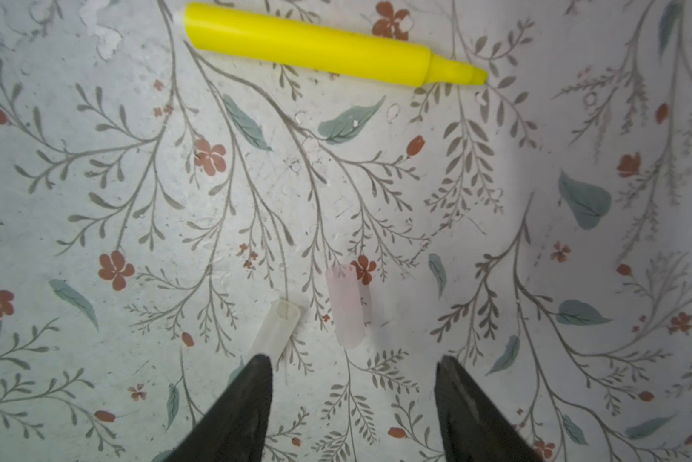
Q1. How far do the arm's fingertips sit from the pink cap located at x=346, y=306?
A1. 2.0 in

